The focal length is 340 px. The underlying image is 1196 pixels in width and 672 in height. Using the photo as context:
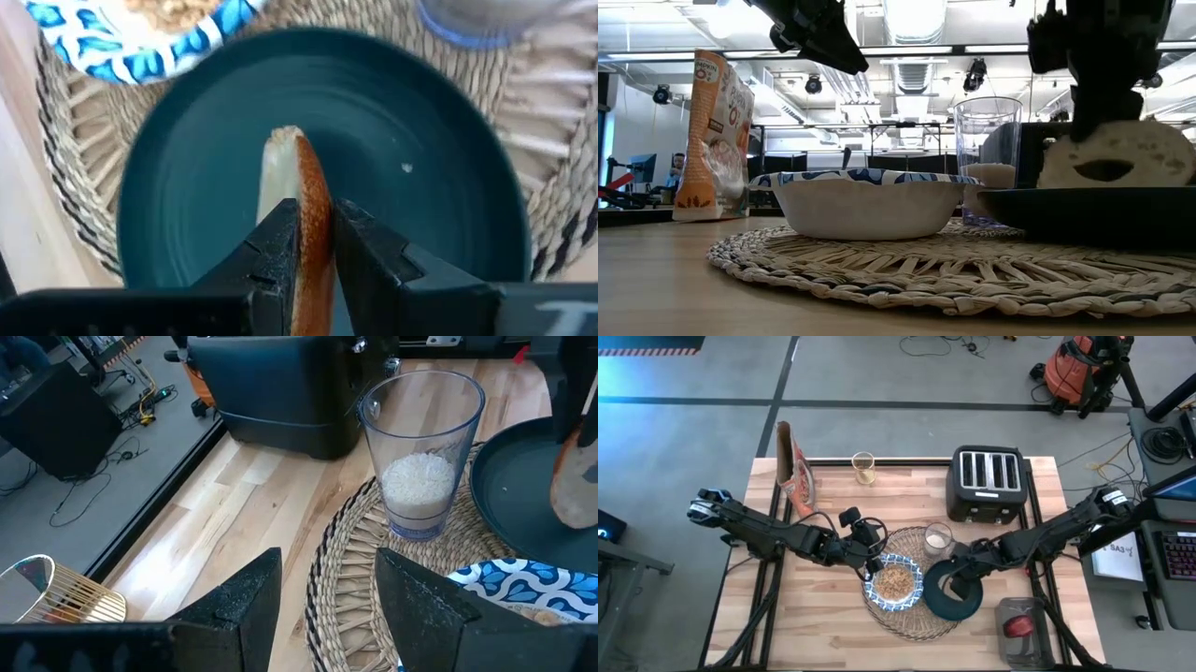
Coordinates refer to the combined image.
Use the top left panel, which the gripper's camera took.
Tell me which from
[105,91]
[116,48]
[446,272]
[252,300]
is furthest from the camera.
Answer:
[105,91]

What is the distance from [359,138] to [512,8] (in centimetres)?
8.2

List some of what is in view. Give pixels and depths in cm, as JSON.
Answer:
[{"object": "bagel", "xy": [306, 218], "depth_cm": 9.7}, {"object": "plate", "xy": [197, 181], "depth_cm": 19.8}]

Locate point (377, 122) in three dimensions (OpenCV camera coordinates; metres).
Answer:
(0.038, -0.022, 0.169)

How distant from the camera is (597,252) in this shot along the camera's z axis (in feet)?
0.52

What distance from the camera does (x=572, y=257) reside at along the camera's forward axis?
0.16 metres

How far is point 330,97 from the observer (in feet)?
0.58

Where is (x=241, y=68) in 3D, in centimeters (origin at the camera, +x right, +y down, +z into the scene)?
(-3.0, -5.2, 17.9)

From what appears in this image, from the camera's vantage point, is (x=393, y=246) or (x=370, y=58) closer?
(x=393, y=246)

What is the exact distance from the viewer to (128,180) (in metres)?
0.18

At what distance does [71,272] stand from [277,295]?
0.26 meters

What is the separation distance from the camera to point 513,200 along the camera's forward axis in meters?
0.14

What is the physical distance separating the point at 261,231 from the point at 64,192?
232 mm

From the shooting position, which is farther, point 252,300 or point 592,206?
point 592,206

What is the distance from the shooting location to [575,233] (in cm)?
15.7

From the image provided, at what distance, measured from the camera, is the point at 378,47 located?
0.15 metres

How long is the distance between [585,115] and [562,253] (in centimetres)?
6.3

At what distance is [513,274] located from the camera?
13.7 centimetres
